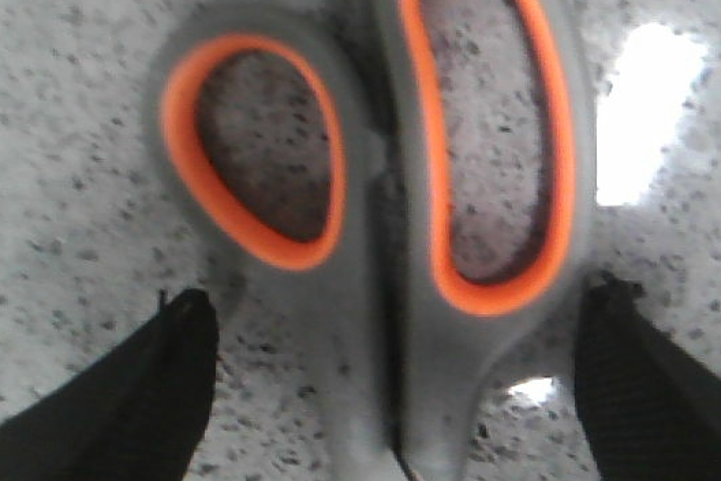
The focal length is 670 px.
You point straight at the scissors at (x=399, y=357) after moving 0.0 centimeters left and 1.0 centimeters down.
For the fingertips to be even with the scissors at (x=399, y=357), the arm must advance 1.0 centimeters.
